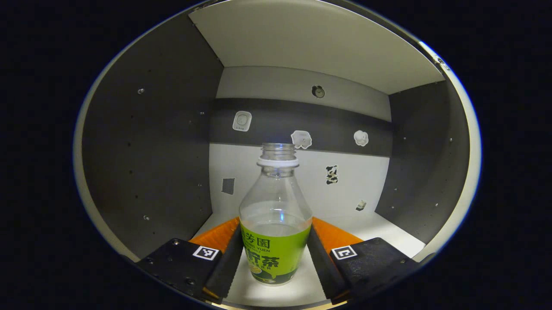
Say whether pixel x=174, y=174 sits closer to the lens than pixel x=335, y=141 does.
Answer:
Yes.
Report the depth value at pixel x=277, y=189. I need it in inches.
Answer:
3.8
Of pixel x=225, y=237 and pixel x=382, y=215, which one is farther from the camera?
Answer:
pixel x=382, y=215
